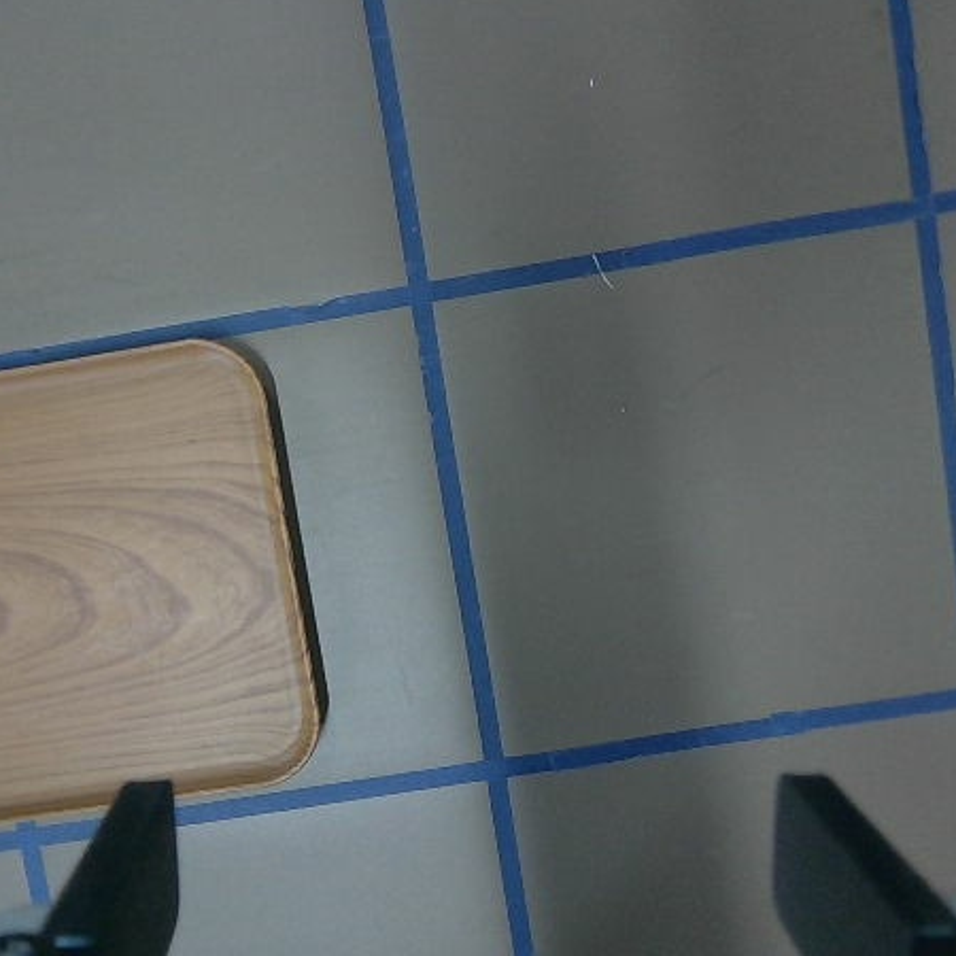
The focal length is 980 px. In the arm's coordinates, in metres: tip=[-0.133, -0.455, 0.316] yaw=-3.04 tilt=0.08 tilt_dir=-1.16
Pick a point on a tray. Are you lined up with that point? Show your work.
Tray: at (1, 595)
Going straight down, the gripper lands at: (440, 542)
Error right in the picture: about -0.223 m
Error up in the picture: about -0.024 m
Picture right, in the arm's axes = (cos(yaw), sin(yaw)) = (cos(-3.04), sin(-3.04)) = (-0.995, -0.101)
Picture up, in the arm's axes = (-sin(yaw), cos(yaw)) = (0.101, -0.995)
Move = error right * picture right + error up * picture up = -0.223 * (-0.995, -0.101) + (-0.024) * (0.101, -0.995) = (0.219, 0.046) m
Target = tip + move = (-0.133, -0.455) + (0.219, 0.046) = (0.086, -0.409) m
Distance to move = sqrt(0.219^2 + 0.046^2) = 0.224 m
Lined up (within 0.02 m)? 0.224 >= 0.02, so no
